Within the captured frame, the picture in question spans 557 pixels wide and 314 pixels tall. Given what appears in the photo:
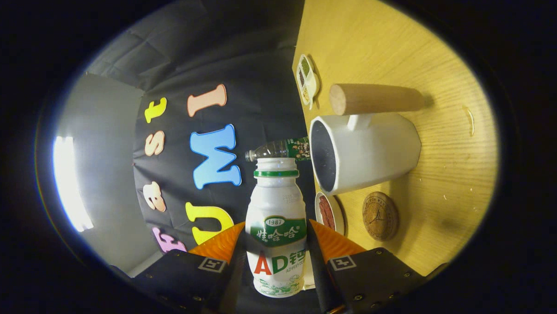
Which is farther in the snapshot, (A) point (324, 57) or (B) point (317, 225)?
(A) point (324, 57)

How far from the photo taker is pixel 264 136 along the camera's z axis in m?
0.747

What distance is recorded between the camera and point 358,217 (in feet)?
0.764

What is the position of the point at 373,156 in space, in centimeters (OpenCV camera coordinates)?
(7.5, -0.1, 10.3)

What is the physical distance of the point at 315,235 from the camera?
103 mm

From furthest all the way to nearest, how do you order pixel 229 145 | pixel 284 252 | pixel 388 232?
pixel 229 145
pixel 388 232
pixel 284 252

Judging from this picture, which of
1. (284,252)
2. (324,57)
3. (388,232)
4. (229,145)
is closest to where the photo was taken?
(284,252)

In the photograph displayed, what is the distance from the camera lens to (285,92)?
764 millimetres

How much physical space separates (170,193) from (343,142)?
3.201 feet

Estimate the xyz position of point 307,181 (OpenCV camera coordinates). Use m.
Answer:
(0.139, 0.132, 0.704)

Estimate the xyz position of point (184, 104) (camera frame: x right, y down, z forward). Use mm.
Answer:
(-603, -387, 782)

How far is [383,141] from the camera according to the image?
0.332 feet

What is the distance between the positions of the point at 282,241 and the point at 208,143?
77.4 centimetres

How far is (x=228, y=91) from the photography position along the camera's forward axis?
777 millimetres

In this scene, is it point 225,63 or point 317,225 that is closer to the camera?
point 317,225

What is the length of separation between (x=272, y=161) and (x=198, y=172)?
76.1 cm

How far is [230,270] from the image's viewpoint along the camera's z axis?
0.060 metres

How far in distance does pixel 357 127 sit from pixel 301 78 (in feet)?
1.621

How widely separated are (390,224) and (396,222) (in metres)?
0.015

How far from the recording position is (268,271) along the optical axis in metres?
0.091

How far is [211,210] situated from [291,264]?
29.61 inches

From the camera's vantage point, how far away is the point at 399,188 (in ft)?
0.426

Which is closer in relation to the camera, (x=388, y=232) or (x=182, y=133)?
(x=388, y=232)
